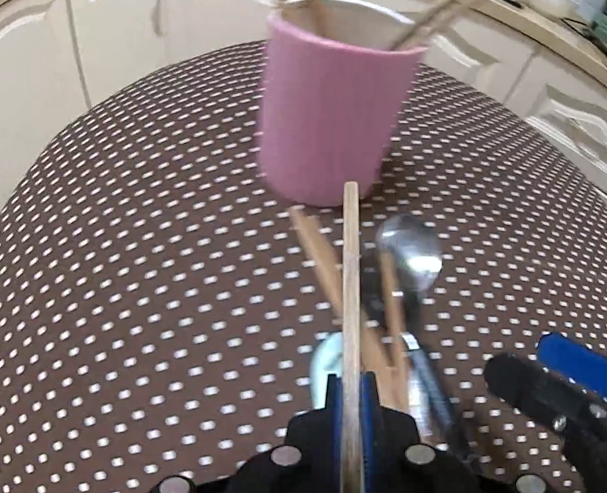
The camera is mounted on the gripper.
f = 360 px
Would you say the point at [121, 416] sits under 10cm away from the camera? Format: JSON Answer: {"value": false}
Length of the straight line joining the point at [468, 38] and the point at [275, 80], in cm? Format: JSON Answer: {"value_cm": 58.0}
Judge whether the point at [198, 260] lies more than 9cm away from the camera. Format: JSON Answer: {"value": true}
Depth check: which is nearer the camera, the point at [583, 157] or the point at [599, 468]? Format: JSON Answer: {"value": "point at [599, 468]"}
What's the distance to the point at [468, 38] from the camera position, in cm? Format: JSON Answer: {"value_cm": 53.8}
